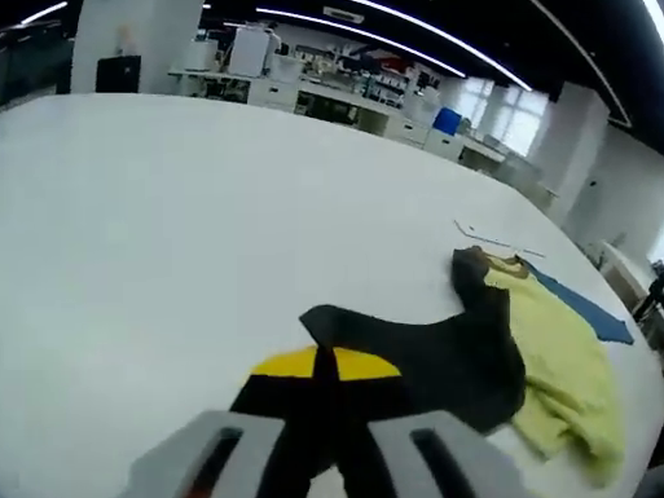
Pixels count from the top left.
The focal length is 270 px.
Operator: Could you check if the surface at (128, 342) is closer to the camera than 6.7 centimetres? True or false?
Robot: false
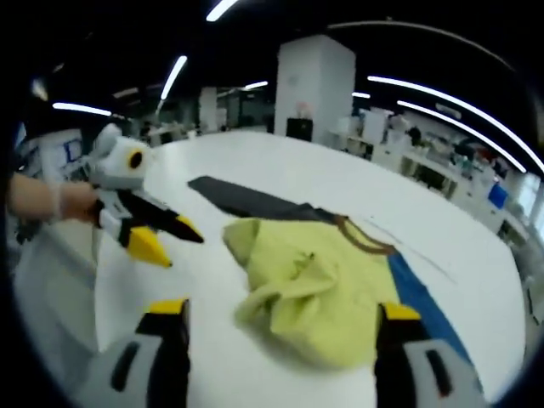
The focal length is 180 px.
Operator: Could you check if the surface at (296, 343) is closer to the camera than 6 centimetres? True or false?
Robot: false
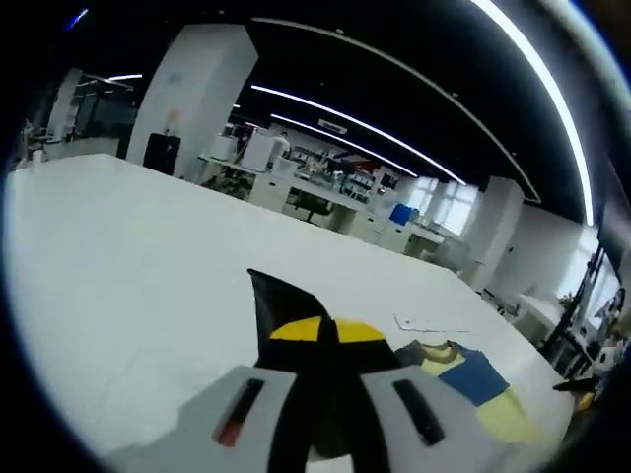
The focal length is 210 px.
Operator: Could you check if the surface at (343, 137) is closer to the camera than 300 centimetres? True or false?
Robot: false
